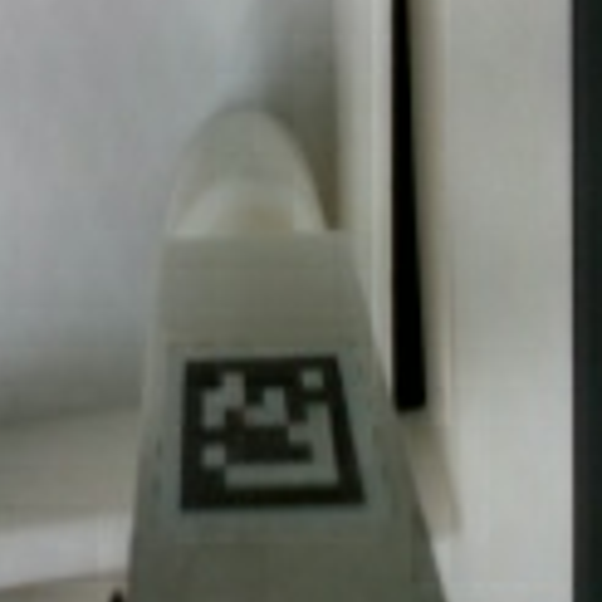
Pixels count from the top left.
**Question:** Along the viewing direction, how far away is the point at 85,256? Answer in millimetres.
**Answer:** Around 160 mm.

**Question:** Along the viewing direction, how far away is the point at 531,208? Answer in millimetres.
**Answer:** Around 138 mm.

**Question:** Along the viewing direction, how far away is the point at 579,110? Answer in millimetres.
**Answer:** Around 165 mm.

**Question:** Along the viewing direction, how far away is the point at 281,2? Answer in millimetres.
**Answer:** Around 153 mm.

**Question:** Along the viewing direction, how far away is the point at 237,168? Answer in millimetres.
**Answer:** Around 119 mm.

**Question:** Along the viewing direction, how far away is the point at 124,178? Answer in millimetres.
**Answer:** Around 157 mm.

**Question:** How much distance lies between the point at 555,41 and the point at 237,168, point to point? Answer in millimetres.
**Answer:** Around 56 mm.

